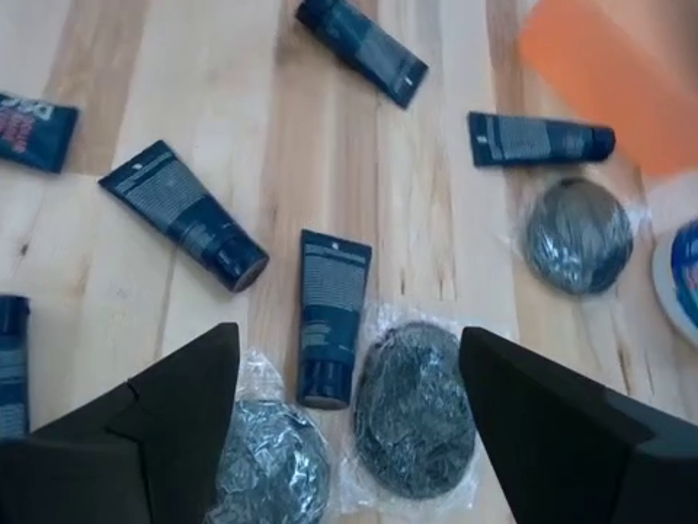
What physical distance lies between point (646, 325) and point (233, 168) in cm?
30.8

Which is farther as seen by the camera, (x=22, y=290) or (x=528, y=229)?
(x=528, y=229)

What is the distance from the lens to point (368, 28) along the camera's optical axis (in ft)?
1.10

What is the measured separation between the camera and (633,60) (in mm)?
356

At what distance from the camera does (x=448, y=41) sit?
0.39 metres

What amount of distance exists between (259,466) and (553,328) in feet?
0.70

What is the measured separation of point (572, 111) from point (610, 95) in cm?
2.9

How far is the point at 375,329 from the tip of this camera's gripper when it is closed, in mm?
174

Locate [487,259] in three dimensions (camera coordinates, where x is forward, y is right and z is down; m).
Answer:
(0.329, 0.093, -0.002)

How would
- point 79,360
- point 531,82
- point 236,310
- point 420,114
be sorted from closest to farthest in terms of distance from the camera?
1. point 79,360
2. point 236,310
3. point 420,114
4. point 531,82

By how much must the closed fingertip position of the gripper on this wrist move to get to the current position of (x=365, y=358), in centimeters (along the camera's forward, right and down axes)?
(16.3, 0.9, 3.6)

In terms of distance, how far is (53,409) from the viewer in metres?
0.21

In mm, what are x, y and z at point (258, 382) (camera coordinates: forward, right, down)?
(248, -49, 64)

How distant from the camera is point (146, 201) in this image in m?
0.25

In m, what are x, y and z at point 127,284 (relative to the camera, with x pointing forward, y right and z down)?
(0.245, -0.120, 0.012)

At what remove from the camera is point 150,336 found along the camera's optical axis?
241 millimetres

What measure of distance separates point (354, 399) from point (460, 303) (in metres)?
0.10

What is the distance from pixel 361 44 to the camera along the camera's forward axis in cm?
33.2

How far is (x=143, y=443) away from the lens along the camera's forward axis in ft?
0.19

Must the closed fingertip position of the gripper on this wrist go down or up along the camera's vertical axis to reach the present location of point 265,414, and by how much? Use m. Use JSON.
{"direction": "down", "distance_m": 0.059}

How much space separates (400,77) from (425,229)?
0.379ft

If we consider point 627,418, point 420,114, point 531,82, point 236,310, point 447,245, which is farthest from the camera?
point 531,82

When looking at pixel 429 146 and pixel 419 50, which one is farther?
pixel 419 50

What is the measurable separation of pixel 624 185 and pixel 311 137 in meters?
0.26

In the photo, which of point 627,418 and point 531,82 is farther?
point 531,82

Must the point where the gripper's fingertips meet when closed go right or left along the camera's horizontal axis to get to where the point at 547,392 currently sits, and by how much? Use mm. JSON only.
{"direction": "right", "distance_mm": 30}

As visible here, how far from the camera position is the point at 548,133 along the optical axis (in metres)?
0.36
